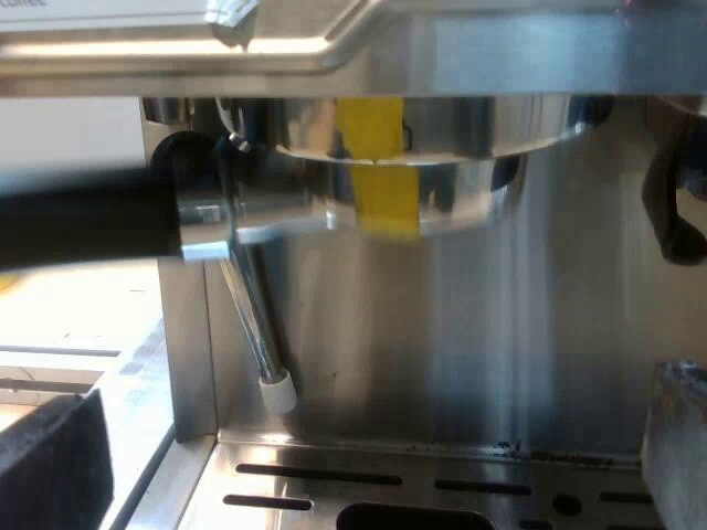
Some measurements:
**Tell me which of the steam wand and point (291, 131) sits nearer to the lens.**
Point (291, 131).

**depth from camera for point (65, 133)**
About 23.5in.

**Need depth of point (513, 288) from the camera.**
About 9.6in.

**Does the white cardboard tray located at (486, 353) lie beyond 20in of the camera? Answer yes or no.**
I can't spot any white cardboard tray.

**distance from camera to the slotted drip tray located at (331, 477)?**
About 10.5in.

